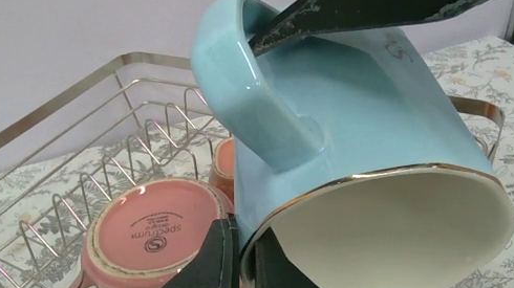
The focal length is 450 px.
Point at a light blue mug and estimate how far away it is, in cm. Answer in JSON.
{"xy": [335, 163], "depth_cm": 11.9}
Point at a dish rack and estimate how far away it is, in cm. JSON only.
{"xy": [153, 138], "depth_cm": 57.9}
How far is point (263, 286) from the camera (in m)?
0.089
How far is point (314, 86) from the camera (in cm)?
13.5
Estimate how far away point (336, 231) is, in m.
0.175
